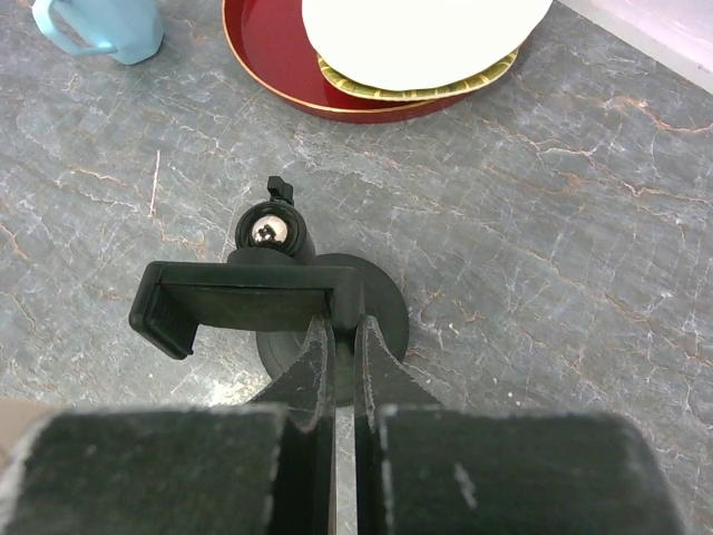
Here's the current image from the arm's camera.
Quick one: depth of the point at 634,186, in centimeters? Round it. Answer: About 33 cm from the camera.
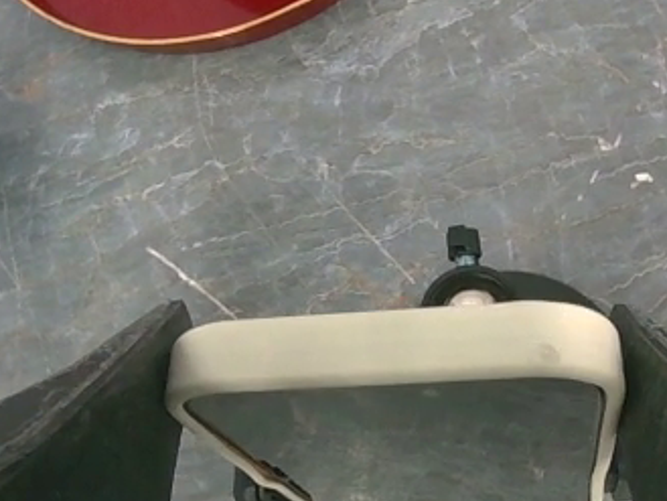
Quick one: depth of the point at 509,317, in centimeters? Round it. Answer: About 12 cm from the camera.
